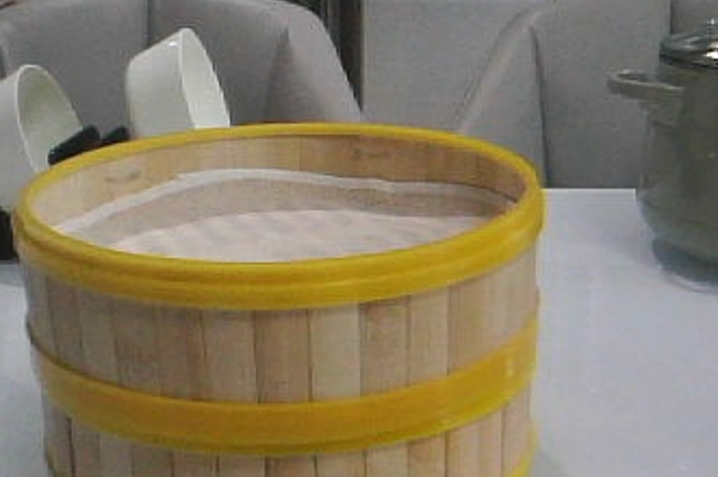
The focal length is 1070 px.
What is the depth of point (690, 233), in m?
0.708
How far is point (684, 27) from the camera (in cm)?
111.1
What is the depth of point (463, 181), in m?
0.509
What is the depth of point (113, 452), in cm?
40.1
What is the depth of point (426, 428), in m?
0.393
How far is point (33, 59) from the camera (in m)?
1.080
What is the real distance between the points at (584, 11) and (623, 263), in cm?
45.9
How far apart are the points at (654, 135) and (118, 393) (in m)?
0.488
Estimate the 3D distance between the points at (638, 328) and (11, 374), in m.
0.369
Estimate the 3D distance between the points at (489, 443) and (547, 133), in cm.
73.3
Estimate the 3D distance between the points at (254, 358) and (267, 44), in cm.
78.9
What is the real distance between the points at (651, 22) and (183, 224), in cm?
77.3
